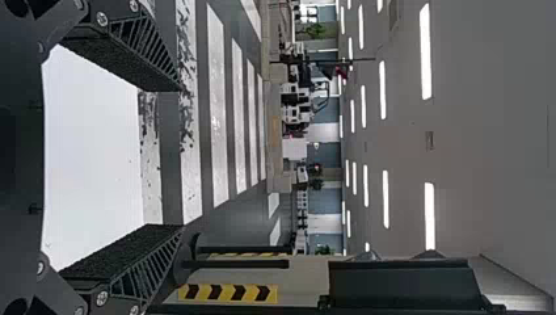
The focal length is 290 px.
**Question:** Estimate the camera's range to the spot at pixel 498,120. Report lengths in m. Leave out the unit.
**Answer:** 2.41

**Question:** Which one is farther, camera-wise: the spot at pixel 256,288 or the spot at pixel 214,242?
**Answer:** spot at pixel 214,242

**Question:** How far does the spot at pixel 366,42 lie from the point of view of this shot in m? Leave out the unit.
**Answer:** 7.76

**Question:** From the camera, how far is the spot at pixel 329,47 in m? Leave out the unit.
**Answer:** 13.13

